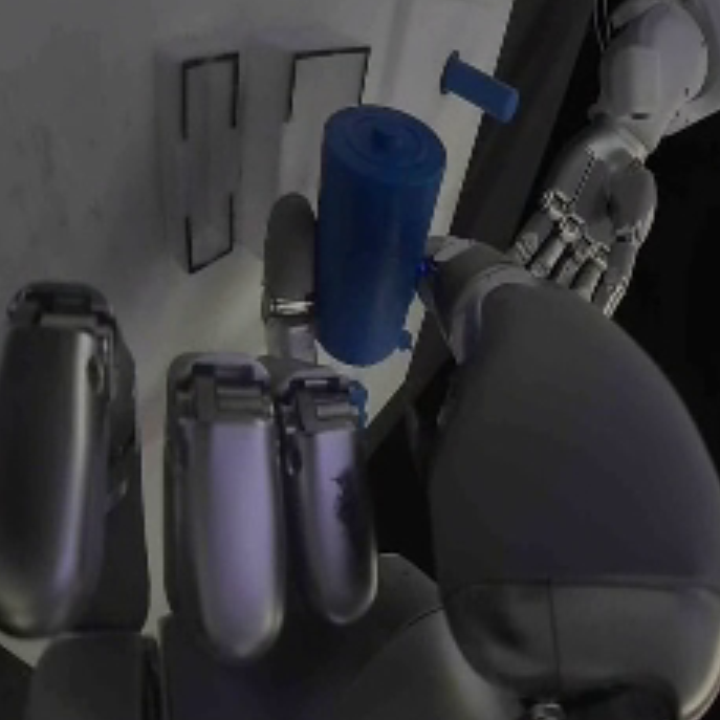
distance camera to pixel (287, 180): 15cm
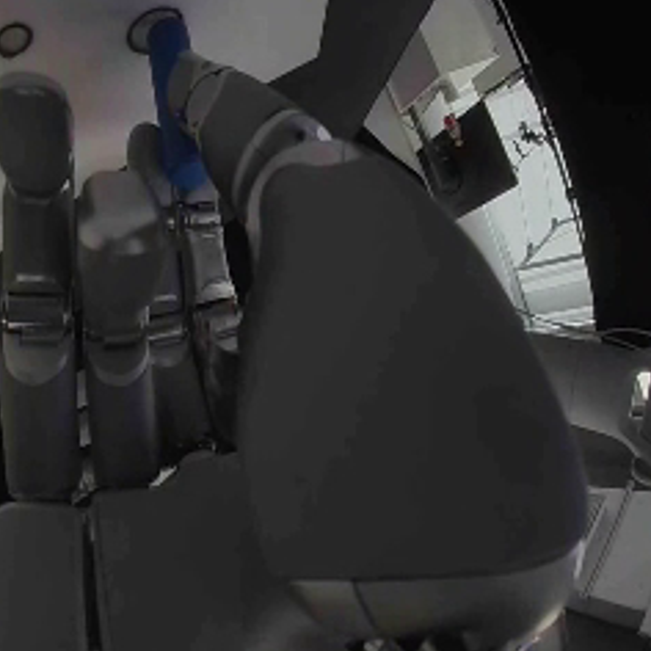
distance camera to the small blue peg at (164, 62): 10cm
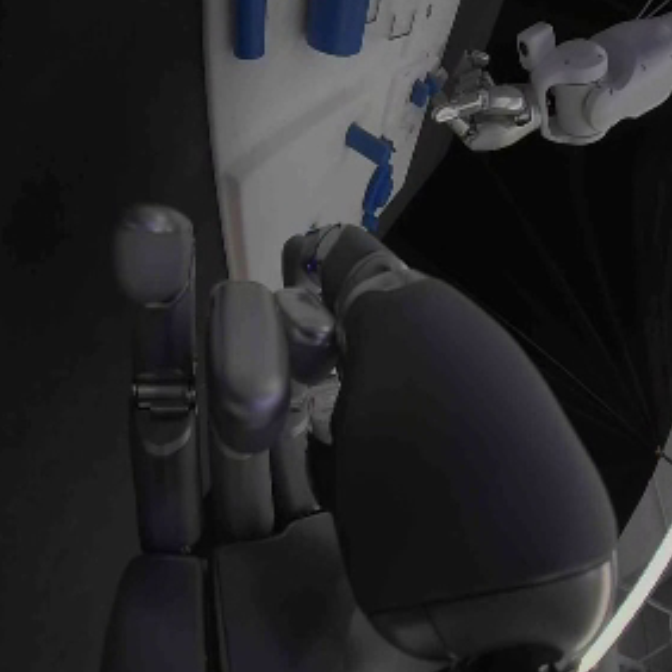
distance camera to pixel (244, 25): 10cm
